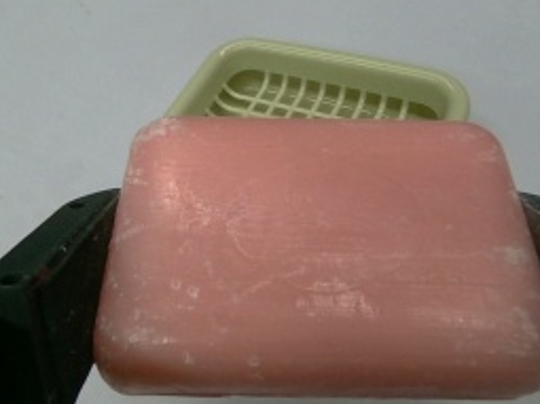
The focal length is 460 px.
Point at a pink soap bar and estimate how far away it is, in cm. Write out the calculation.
Location: (322, 267)
Opposite edges: (109, 255), (537, 260)
Size in pixels = sqrt((537 - 109)^2 + (260 - 255)^2) = 428 px
Real size ≈ 7.4 cm
Depth = focal length * real size / size in pixels = 460 * 7.4 / 428 = 8.0 cm
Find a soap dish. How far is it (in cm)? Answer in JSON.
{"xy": [261, 77], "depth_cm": 23.1}
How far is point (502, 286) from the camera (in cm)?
7.5
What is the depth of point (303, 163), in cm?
8.7
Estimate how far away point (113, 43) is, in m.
0.297
